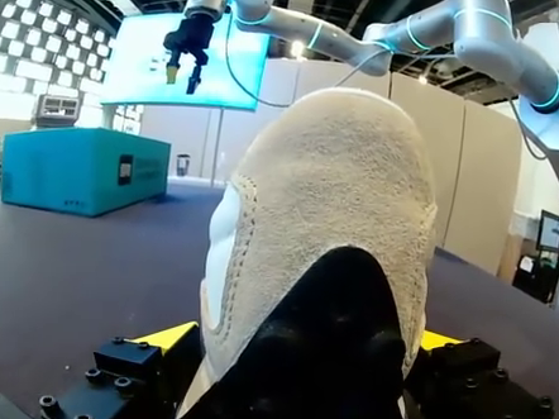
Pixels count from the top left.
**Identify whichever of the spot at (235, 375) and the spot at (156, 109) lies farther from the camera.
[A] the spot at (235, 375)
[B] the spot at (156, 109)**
B

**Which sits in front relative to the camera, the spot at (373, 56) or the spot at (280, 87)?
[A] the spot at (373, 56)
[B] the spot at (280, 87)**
A

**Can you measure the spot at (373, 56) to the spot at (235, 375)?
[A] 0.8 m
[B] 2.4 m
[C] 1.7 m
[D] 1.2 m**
A

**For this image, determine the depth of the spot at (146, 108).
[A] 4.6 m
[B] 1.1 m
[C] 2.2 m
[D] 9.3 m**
C

